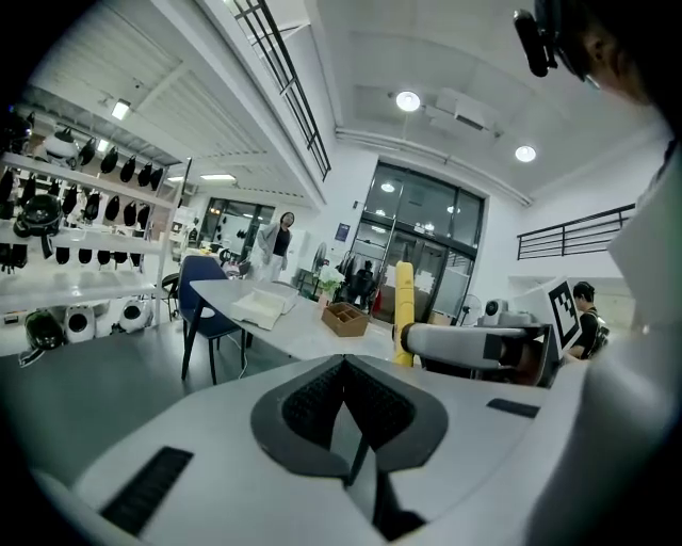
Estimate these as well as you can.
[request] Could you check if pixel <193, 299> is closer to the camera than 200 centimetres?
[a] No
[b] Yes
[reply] [b]
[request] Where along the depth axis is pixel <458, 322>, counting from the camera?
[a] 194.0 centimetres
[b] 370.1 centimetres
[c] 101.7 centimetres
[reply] [b]
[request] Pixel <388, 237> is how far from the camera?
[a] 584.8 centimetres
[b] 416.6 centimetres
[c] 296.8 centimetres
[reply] [b]
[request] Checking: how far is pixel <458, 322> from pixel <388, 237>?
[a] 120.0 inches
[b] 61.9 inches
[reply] [a]
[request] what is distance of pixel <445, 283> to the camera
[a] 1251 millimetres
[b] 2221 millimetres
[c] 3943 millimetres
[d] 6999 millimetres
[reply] [c]
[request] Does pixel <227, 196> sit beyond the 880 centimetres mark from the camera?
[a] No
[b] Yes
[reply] [a]
